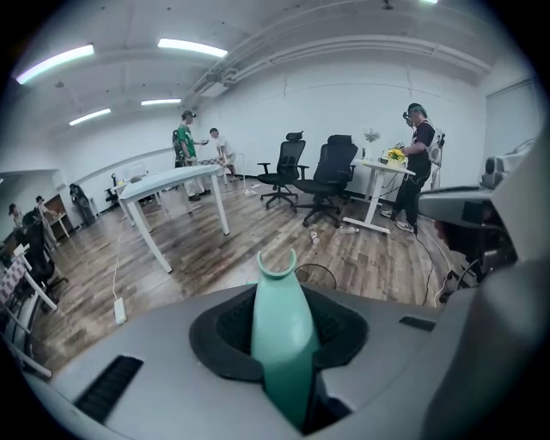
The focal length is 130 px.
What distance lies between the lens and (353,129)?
5.899 ft

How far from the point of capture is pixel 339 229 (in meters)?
1.41

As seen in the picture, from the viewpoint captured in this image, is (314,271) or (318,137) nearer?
(314,271)

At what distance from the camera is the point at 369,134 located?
3.430 feet

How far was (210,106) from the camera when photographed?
336.3cm

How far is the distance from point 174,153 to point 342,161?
5.54 m

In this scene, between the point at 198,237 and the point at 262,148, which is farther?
the point at 262,148

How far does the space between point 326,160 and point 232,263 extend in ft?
5.54

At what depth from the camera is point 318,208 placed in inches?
62.27

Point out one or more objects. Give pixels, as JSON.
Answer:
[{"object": "handle", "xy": [282, 332]}]

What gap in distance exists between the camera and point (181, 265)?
99.2 cm

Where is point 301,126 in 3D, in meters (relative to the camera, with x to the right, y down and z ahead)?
(0.533, -1.939, 2.330)

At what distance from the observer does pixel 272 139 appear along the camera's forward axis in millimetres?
2828

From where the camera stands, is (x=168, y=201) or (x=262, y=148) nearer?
(x=168, y=201)

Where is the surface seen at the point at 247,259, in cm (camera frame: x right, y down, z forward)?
(-24.1, 34.4, 108.6)

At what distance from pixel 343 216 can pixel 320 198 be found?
43.2 cm

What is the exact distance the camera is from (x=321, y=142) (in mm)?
2248

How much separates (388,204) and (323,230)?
1706 mm
